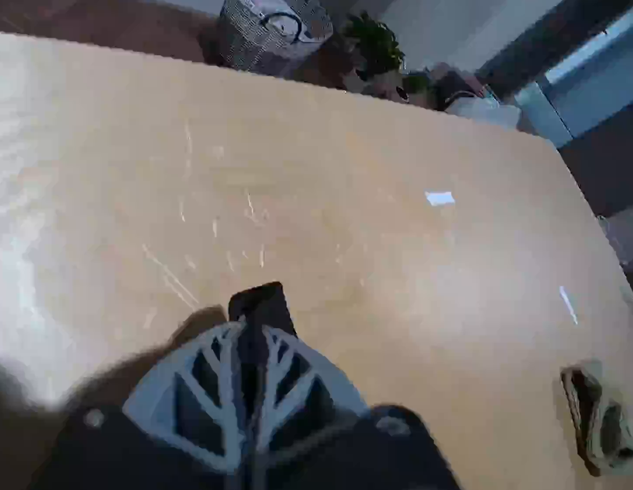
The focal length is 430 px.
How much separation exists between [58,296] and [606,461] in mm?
432

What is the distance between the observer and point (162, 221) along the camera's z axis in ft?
0.604

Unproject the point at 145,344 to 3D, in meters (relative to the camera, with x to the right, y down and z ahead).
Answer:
(-0.064, 0.039, 0.157)

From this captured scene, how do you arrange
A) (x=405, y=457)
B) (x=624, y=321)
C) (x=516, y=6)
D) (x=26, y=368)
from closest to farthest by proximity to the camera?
(x=405, y=457) < (x=26, y=368) < (x=624, y=321) < (x=516, y=6)

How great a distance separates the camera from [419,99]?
249.3cm

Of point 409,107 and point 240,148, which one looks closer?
point 240,148

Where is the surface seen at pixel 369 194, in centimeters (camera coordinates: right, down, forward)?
(3.8, -3.5, 30.2)

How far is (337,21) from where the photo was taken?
7.258 feet

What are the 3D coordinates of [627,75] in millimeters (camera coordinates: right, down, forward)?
(3630, -1892, 4622)

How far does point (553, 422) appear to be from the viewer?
1.110ft

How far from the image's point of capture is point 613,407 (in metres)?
0.393

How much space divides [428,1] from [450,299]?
2287mm

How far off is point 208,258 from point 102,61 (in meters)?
0.118

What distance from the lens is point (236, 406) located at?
3.36 inches

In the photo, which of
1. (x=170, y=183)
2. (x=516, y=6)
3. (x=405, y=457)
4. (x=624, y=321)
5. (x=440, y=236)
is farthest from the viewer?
(x=516, y=6)

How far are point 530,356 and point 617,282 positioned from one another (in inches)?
16.51

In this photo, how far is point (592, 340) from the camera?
1.558ft

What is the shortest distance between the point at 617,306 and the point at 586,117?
5412 mm

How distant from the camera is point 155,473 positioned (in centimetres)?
6.3

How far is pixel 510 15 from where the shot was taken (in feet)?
9.068

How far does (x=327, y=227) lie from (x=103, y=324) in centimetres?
14.4

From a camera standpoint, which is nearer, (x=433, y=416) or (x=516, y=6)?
(x=433, y=416)
